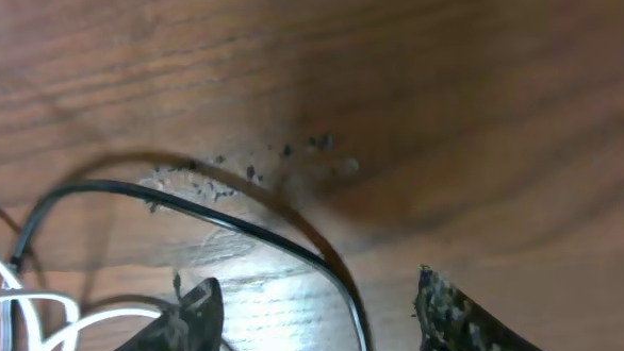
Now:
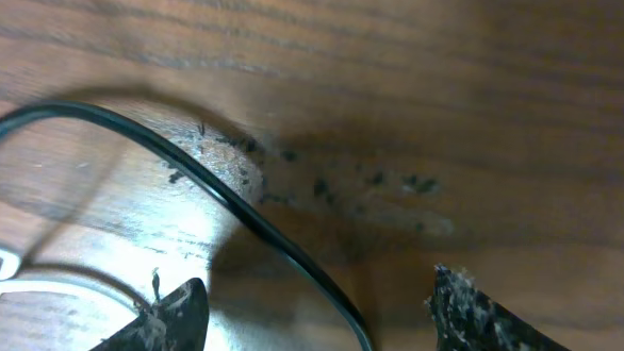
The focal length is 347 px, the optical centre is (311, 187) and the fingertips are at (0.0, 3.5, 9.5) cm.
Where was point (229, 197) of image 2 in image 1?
[193, 208]
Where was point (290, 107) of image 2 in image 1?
[207, 128]
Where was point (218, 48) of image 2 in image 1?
[143, 108]
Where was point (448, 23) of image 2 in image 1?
[282, 21]
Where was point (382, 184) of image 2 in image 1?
[292, 153]
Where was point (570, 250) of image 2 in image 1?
[452, 144]
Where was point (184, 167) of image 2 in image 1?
[156, 199]
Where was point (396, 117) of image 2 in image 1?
[280, 102]
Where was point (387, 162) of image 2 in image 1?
[288, 136]
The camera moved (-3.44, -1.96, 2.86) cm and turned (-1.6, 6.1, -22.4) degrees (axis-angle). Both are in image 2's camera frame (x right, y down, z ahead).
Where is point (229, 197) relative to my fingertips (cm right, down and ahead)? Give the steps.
Same point in image 1: (193, 208)
Lens distortion: small
With the camera's turn undone = (193, 208) rotated by (1.6, -6.1, 22.4) degrees = (154, 143)
Shift in x = 154 − 229 = -75 px
Pixels from centre = 154 − 311 = -157 px
Depth = (focal length × move right − pixels from centre × move ahead) ÷ shift = (347 × (-3.44) − (-157) × 2.86) ÷ (-75) = (-1193.68 − (-449.02)) ÷ (-75) = -744.66 ÷ (-75) = 9.9 cm
Right of the camera = (x − centre x) × depth ÷ focal length = (229 − 311) × 9.9 ÷ 347 = -2.3 cm
Down from the camera = (y − centre y) × depth ÷ focal length = (197 − 187) × 9.9 ÷ 347 = 0.3 cm
From the fingertips = (right, down, depth) − fingertips = (-2.3, 0.3, 9.9) − (0.0, 3.5, 9.5) = (-2.3, -3.2, 0.4) cm
Would the fingertips close on that exact spot? no
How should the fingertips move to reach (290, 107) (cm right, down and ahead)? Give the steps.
Same point in image 1: (207, 128)
Lens distortion: small
With the camera's turn undone = (207, 128) rotated by (1.6, -6.1, 22.4) degrees = (199, 72)
Shift in x = 199 − 290 = -91 px
Pixels from centre = 199 − 311 = -112 px
Depth = (focal length × move right − pixels from centre × move ahead) ÷ shift = (347 × (-3.44) − (-112) × 2.86) ÷ (-91) = (-1193.68 − (-320.32)) ÷ (-91) = -873.36 ÷ (-91) = 9.6 cm
Right of the camera = (x − centre x) × depth ÷ focal length = (290 − 311) × 9.6 ÷ 347 = -0.6 cm
Down from the camera = (y − centre y) × depth ÷ focal length = (107 − 187) × 9.6 ÷ 347 = -2.2 cm
From the fingertips = (right, down, depth) − fingertips = (-0.6, -2.2, 9.6) − (0.0, 3.5, 9.5) = (-0.6, -5.7, 0.1) cm
Would the fingertips close on that exact spot? no
